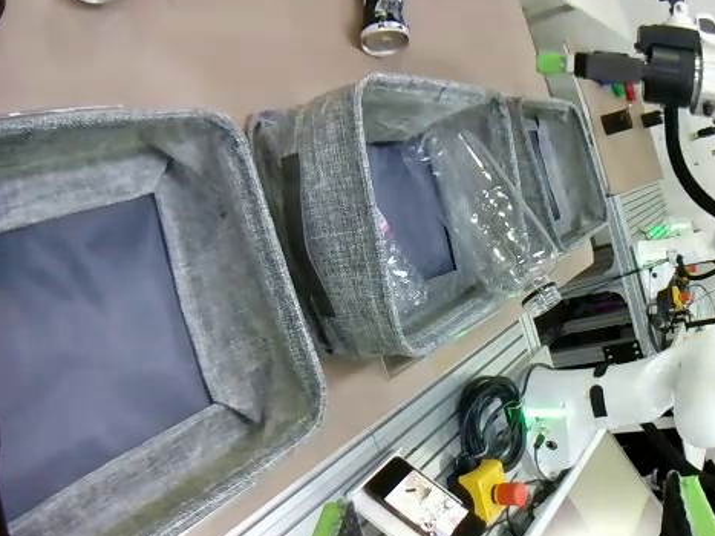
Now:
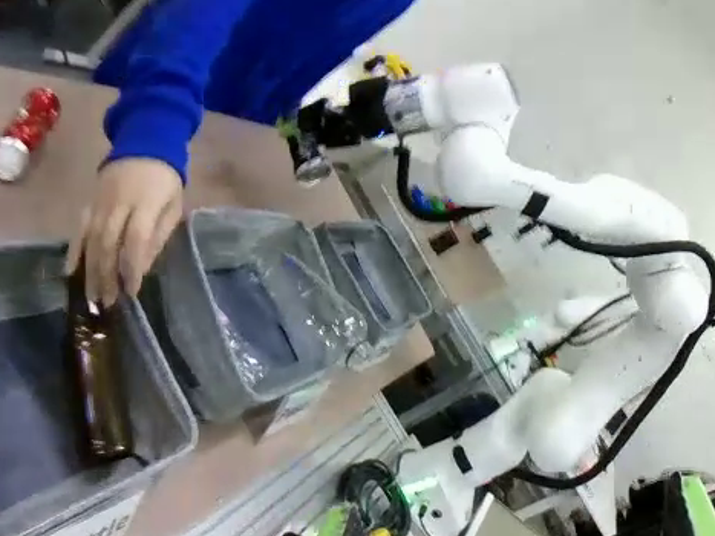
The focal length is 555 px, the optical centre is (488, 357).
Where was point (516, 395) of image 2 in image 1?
[671, 346]
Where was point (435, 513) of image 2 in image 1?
[550, 445]
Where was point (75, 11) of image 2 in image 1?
out of view
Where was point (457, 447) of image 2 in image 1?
[595, 386]
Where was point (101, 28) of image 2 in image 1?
out of view
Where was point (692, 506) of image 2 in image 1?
on the gripper
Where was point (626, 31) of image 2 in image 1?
out of view
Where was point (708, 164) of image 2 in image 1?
out of view
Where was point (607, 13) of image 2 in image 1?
out of view
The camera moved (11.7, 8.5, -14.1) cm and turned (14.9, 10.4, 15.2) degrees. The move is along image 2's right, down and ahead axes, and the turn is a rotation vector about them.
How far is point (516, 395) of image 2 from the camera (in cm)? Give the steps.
Match in image 1: (671, 346)
Lens distortion: too large to triangulate
Estimated depth ≈ 106.9 cm
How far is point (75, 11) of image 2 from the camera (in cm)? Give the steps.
Match in image 1: out of view, so can't triangulate
Estimated depth ≈ 149.9 cm
